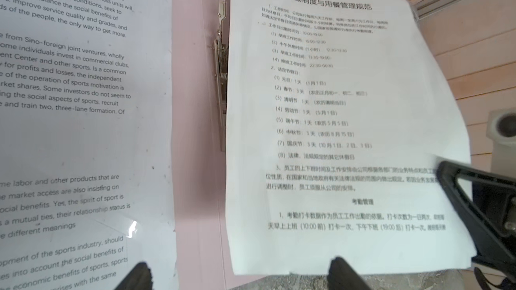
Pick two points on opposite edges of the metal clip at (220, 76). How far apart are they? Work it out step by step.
True size ≈ 13.4 cm
Edge pixels: (220, 0), (220, 142)
Size in the image = 142 - 0 = 142 px
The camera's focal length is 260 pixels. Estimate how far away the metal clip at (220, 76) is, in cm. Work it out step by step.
Distance from the camera = focal length × true size / size in the image = 260 × 13.4 / 142 = 24.5 cm
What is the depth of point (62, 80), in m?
0.17
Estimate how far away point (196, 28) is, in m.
0.24
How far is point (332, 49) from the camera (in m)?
0.28
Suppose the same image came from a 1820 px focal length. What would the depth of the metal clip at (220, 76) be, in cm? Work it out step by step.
Distance from the camera = focal length × true size / size in the image = 1820 × 13.4 / 142 = 171.7 cm
